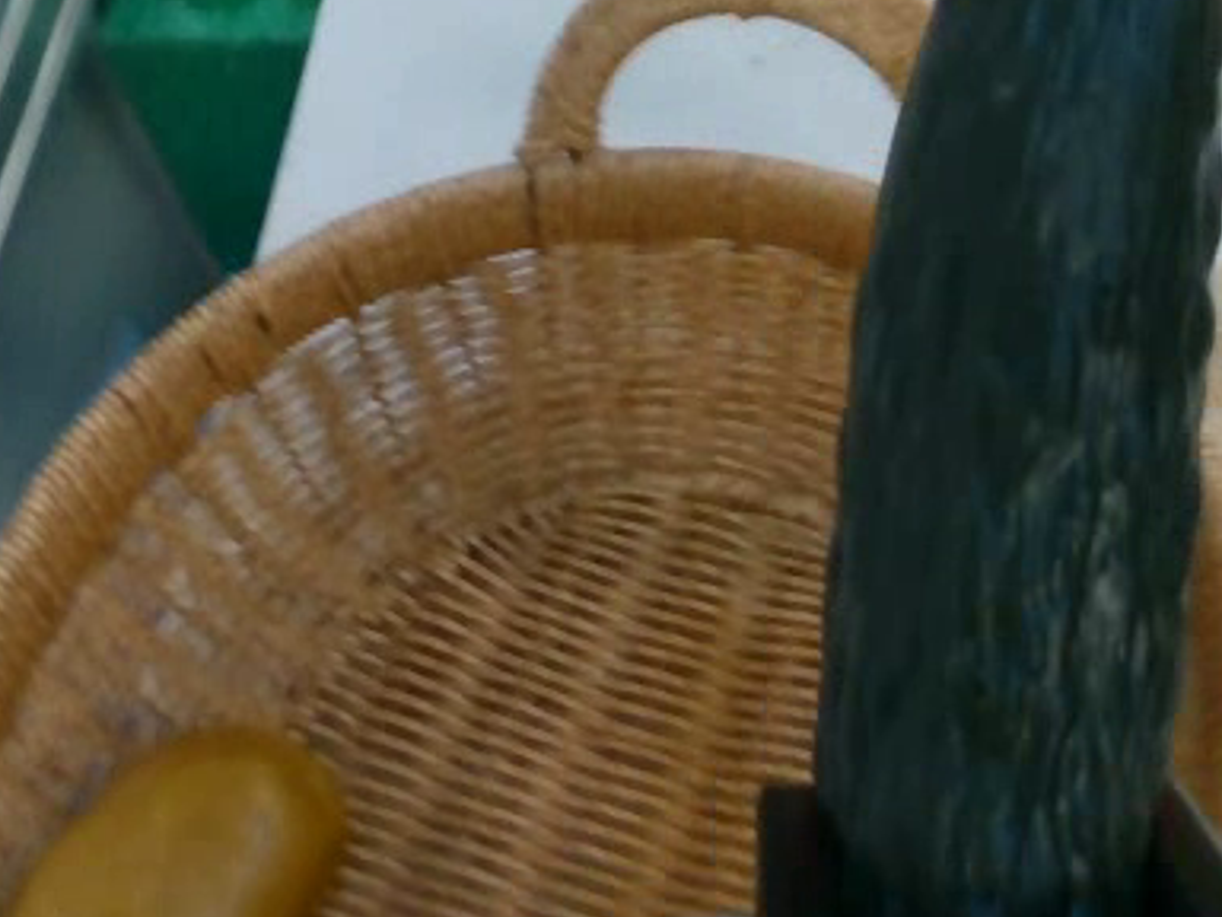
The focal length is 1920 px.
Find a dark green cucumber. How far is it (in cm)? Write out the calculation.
Pixel: (1035, 319)
Edge pixels: (840, 471), (1198, 499)
Apparent size = √((1198 − 840)² + (499 − 471)²) = 359 px
Actual size ≈ 2.9 cm
Distance from the camera = focal length × actual size ÷ apparent size = 1920 × 2.9 ÷ 359 = 15.5 cm
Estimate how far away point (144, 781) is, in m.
0.40
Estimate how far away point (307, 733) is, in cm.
45.4
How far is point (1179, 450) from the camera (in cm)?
15.6
